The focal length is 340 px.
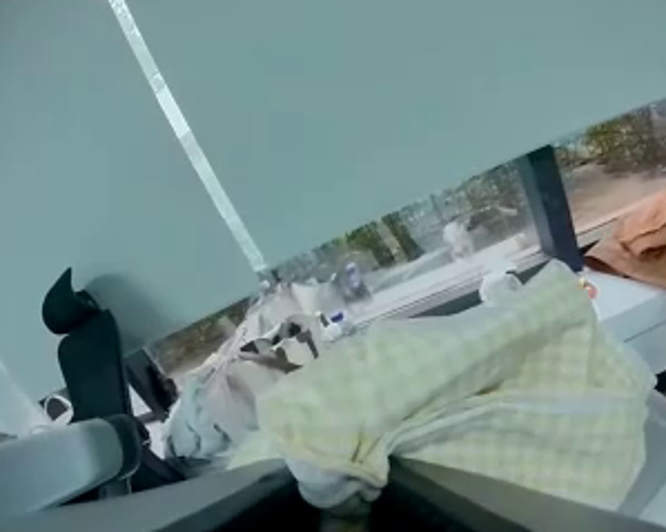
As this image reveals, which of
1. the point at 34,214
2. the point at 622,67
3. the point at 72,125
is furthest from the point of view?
the point at 34,214

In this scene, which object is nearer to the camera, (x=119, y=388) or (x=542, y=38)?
(x=542, y=38)

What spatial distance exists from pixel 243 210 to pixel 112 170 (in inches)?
18.16

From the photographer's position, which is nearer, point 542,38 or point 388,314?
point 542,38

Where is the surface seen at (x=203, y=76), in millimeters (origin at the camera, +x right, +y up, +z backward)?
(-347, 513, -821)

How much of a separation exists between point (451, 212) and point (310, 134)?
2.160ft

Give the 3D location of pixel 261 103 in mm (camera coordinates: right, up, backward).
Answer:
(-185, 424, -828)

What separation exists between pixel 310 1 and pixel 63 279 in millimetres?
1082

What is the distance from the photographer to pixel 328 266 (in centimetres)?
136.8

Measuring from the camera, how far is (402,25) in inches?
28.32

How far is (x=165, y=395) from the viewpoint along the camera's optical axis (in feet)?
4.44

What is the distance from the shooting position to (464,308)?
1.02m

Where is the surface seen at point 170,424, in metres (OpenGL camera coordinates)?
(-0.530, -0.503, -0.958)

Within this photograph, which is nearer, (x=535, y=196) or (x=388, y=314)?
(x=535, y=196)

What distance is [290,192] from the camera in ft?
2.93

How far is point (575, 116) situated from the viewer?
2.336ft

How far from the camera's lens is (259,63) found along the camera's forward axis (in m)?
0.80

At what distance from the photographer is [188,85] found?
2.734 feet

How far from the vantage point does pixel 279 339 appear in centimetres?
101.7

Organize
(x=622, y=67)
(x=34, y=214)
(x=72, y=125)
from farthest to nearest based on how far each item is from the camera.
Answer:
(x=34, y=214) → (x=72, y=125) → (x=622, y=67)

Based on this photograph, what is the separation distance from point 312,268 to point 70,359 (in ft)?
3.26

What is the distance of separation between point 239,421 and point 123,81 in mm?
1042

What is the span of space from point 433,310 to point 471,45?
2.482 ft
